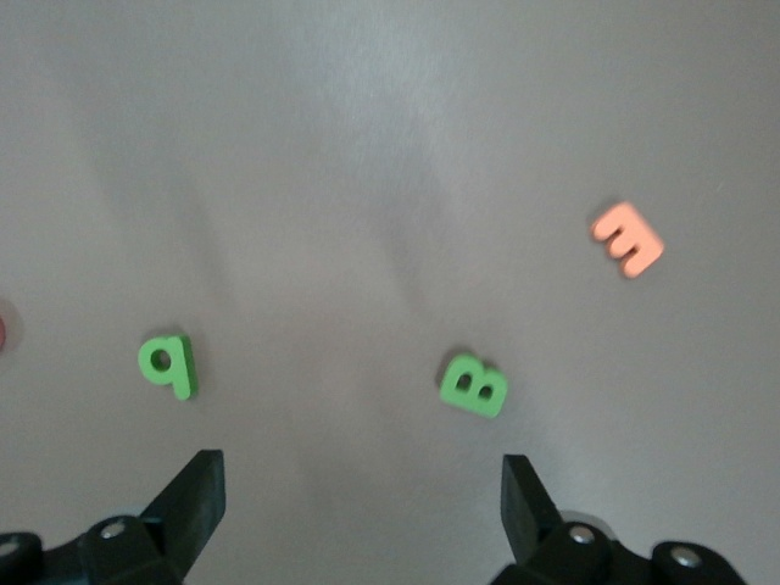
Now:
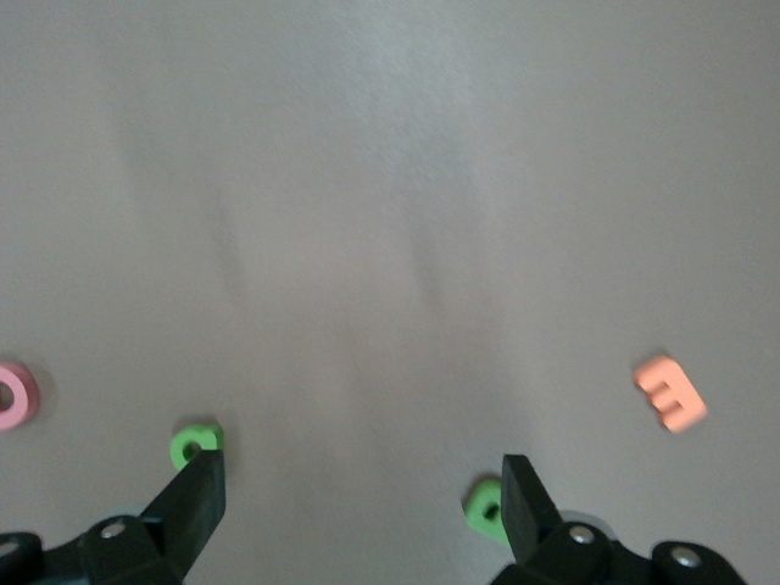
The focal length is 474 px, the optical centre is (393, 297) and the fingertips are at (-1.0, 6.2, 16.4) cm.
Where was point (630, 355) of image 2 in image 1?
[586, 208]
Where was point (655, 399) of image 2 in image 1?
[612, 248]
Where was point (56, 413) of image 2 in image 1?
[23, 343]
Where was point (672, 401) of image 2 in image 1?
[629, 246]
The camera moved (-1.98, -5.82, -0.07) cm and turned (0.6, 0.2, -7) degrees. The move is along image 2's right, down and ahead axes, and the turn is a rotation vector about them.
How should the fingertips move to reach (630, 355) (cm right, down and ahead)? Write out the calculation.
Match in image 1: (586, 208)
Lens distortion: small
Corrected for the turn = (586, 208) rotated by (-0.6, -0.2, 7) degrees = (593, 237)
Parallax in y = 237 - 355 = -118 px
Pixels from centre = 237 - 297 = -60 px
Depth = (focal length × move down - pixels from centre × move ahead) / parallax = (474 × (-5.82) - (-60) × (-0.07)) / (-118) = (-2758.68 - 4.2) / (-118) = -2762.88 / (-118) = 23.4 cm
Right of the camera = (x - centre x) × depth / focal length = (630 - 393) × 23.4 / 474 = 11.7 cm
Down from the camera = (y - centre y) × depth / focal length = (355 - 297) × 23.4 / 474 = 2.9 cm
From the fingertips = (right, down, depth) - fingertips = (11.7, 2.9, 23.4) - (-1.0, 6.2, 16.4) = (12.7, -3.3, 7.0) cm
Between the fingers? no
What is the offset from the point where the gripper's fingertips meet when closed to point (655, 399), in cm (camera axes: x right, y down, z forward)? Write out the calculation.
Match in image 1: (612, 248)
Lens distortion: small
Corrected for the turn = (612, 248) rotated by (-0.6, -0.2, 7) degrees = (614, 280)
Parallax in y = 280 - 399 = -119 px
Pixels from centre = 280 - 297 = -17 px
Depth = (focal length × move down - pixels from centre × move ahead) / parallax = (474 × (-5.82) - (-17) × (-0.07)) / (-119) = (-2758.68 - 1.19) / (-119) = -2759.87 / (-119) = 23.2 cm
Right of the camera = (x - centre x) × depth / focal length = (655 - 393) × 23.2 / 474 = 12.8 cm
Down from the camera = (y - centre y) × depth / focal length = (399 - 297) × 23.2 / 474 = 5.0 cm
From the fingertips = (right, down, depth) - fingertips = (12.8, 5.0, 23.2) - (-1.0, 6.2, 16.4) = (13.8, -1.2, 6.8) cm
Between the fingers? no
